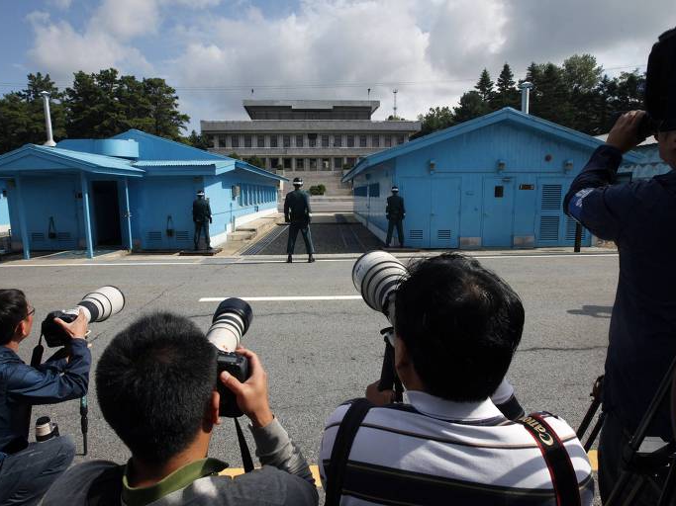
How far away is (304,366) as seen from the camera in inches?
178

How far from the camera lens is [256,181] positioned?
25.3m

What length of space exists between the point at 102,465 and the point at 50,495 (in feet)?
0.40

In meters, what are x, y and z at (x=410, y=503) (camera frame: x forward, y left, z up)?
(0.98, -0.16, -0.55)

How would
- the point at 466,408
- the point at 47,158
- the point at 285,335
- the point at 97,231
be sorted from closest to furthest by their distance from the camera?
the point at 466,408
the point at 285,335
the point at 47,158
the point at 97,231

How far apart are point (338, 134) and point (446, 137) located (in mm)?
52644

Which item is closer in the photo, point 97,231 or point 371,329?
point 371,329

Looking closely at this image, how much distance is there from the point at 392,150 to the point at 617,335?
40.6 ft

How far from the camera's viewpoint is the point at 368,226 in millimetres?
20186

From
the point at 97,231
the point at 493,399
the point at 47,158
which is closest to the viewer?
the point at 493,399

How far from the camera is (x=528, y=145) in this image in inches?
532

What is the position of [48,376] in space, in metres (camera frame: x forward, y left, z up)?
(2.24, 1.41, -0.60)

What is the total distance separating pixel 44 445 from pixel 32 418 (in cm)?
159

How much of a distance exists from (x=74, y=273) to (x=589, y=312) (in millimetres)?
10193

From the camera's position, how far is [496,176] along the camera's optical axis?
44.8ft

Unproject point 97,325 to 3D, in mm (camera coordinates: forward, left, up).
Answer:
(6036, 3161, -957)

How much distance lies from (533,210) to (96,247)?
45.0 ft

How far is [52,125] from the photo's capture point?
141 ft

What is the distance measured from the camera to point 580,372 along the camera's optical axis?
4206mm

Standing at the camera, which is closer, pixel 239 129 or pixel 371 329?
pixel 371 329

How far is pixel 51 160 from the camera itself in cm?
1185

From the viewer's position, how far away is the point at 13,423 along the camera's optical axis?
7.15 feet
